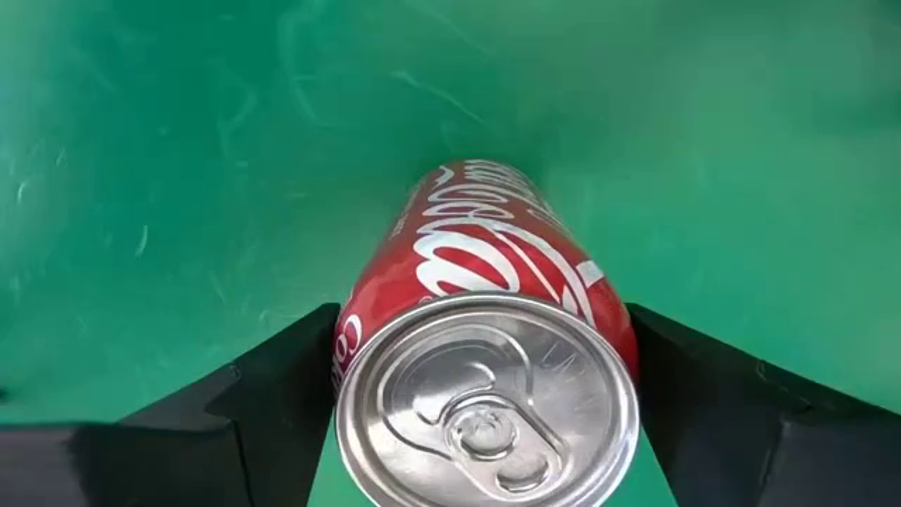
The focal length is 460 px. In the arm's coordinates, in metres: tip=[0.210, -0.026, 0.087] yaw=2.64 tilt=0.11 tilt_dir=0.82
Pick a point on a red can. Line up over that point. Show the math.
Red can: at (484, 351)
Where the gripper would land: (493, 331)
Offset right in the image ≈ -0.004 m
Offset up in the image ≈ 0.013 m (measured in the arm's xy plane; from this camera angle, the point appears below the landing spot)
Image right, in the arm's axes = (cos(yaw), sin(yaw)) = (cos(2.64), sin(2.64)) = (-0.877, 0.481)
Image up, in the arm's axes = (-sin(yaw), cos(yaw)) = (-0.481, -0.877)
Move = offset right * image right + offset up * image up = -0.004 * (-0.877, 0.481) + 0.013 * (-0.481, -0.877) = (-0.003, -0.013) m
Target = tip + move = (0.210, -0.026) + (-0.003, -0.013) = (0.207, -0.039) m
Distance to move = sqrt((-0.003)^2 + (-0.013)^2) = 0.013 m
Lined up already (within 0.02 m)? 0.013 < 0.02, so yes
